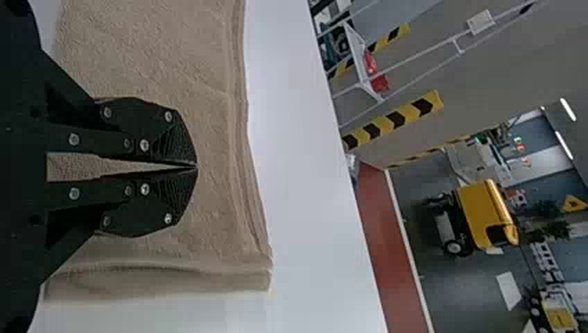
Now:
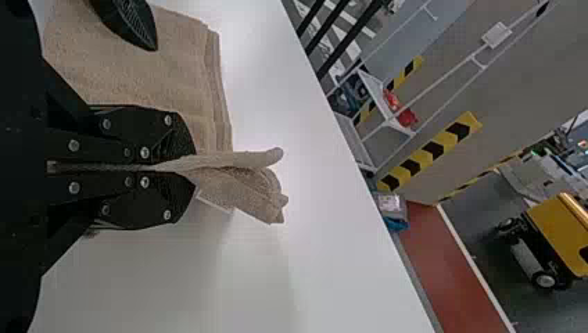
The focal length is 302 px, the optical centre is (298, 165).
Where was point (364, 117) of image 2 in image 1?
[339, 72]
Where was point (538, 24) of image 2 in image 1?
[519, 22]
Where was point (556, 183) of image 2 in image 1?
[487, 170]
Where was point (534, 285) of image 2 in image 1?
[444, 250]
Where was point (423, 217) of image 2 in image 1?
[371, 179]
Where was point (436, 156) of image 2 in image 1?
[396, 125]
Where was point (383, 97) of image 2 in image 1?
[362, 58]
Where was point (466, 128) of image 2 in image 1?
[430, 105]
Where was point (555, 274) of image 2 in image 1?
[462, 243]
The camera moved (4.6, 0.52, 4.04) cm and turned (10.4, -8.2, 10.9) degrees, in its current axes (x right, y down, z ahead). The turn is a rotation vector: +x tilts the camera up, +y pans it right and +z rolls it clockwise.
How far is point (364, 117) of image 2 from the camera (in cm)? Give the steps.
Match in image 1: (339, 72)
Lens distortion: small
With the camera's turn undone = (339, 72) rotated by (-10.4, 8.2, -10.9) degrees = (368, 118)
Shift in x = 368 − 364 = 4 px, too small to triangulate
Depth ≈ 246.2 cm
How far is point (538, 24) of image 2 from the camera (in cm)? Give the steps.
Match in image 1: (519, 22)
Lens distortion: small
With the camera's turn undone = (519, 22) rotated by (-10.4, 8.2, -10.9) degrees = (542, 29)
Shift in y = 29 − 24 = 5 px, too small to triangulate
Depth ≈ 160.3 cm
